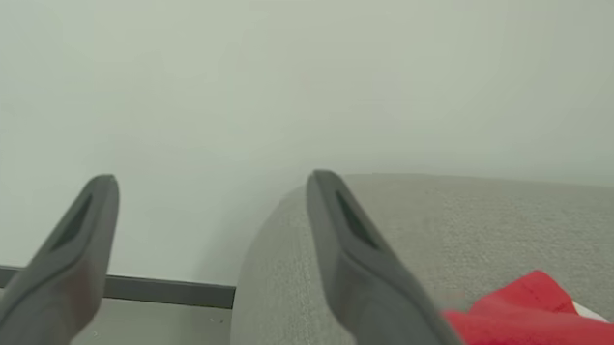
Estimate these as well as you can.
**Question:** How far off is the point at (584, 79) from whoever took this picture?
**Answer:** 565 mm

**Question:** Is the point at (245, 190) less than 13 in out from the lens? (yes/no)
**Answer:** no

